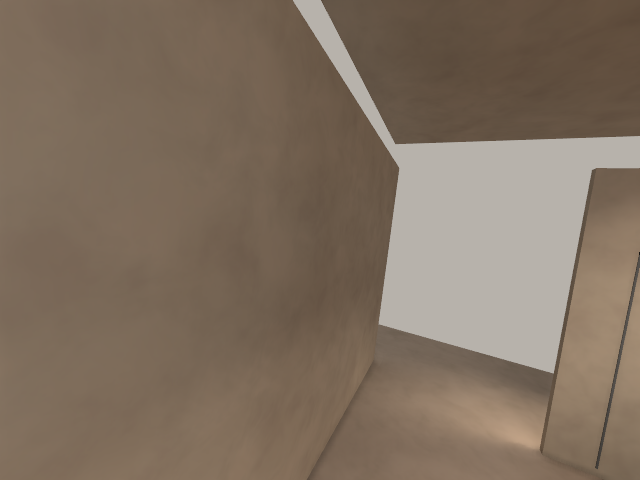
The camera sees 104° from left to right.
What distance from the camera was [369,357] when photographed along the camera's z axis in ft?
7.73

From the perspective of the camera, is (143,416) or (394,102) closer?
(143,416)

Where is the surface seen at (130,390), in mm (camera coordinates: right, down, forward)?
(-341, 271, 450)

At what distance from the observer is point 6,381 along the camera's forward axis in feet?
1.03

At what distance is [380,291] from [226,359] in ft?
6.38

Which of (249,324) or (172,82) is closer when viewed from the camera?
(172,82)

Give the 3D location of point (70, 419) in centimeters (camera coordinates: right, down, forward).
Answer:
(-37.7, 27.1, 37.7)

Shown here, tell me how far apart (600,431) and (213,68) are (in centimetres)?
262.7

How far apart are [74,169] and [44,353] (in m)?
0.26

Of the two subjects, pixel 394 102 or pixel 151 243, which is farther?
pixel 394 102

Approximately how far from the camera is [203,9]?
0.48 meters

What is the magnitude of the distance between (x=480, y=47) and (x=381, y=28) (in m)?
0.45

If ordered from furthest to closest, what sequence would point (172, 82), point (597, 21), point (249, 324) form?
point (597, 21) > point (249, 324) > point (172, 82)

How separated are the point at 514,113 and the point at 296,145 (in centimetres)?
163.9

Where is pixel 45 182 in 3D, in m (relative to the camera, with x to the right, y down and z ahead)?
(-0.353, -0.074, 0.321)

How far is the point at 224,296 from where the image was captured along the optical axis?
622 millimetres

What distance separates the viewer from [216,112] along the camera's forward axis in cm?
53.2

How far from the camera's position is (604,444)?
1500 millimetres

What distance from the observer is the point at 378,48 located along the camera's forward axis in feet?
3.85

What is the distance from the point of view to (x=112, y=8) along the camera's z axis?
35.7cm

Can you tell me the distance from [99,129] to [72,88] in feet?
0.17

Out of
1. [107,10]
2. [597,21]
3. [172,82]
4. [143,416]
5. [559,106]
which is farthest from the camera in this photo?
[559,106]

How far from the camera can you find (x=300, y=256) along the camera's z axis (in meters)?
0.94
